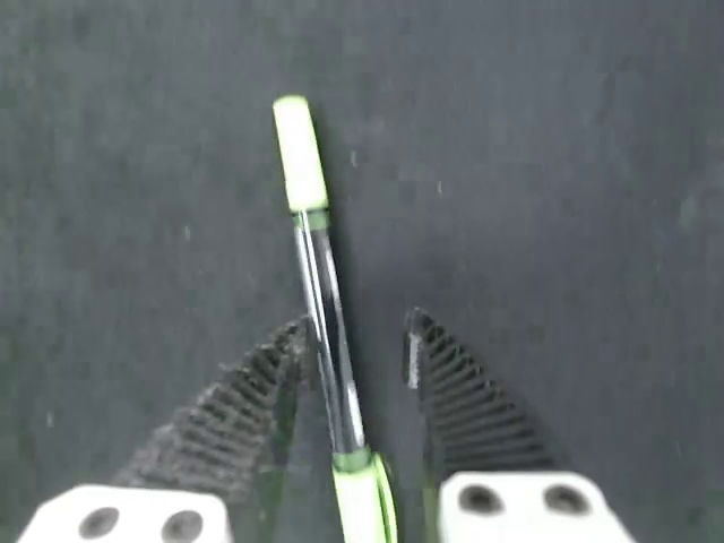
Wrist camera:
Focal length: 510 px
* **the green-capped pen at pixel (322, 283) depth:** 5.6 inches
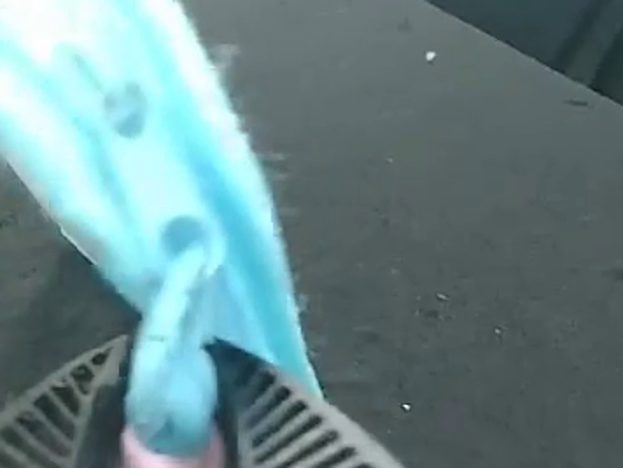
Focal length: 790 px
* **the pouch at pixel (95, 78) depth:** 5.0 inches
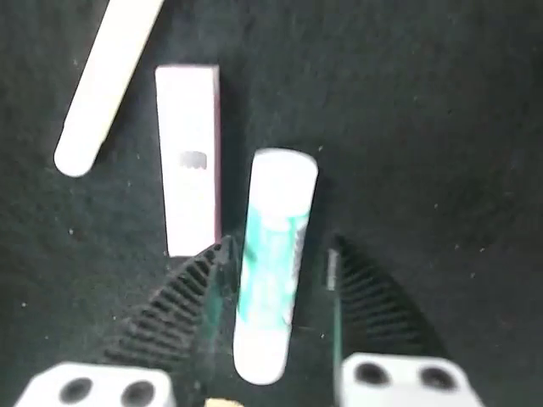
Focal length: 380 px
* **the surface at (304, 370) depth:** 6.8 inches
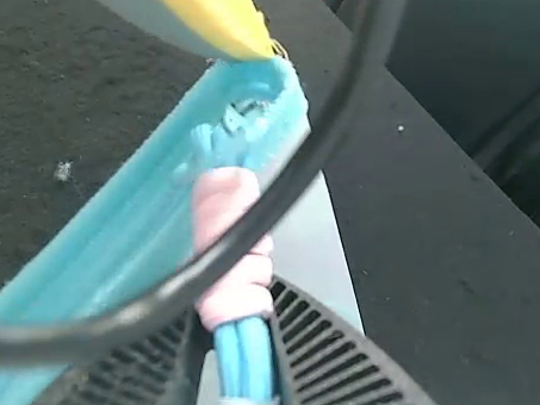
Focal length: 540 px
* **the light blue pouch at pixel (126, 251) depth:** 5.2 inches
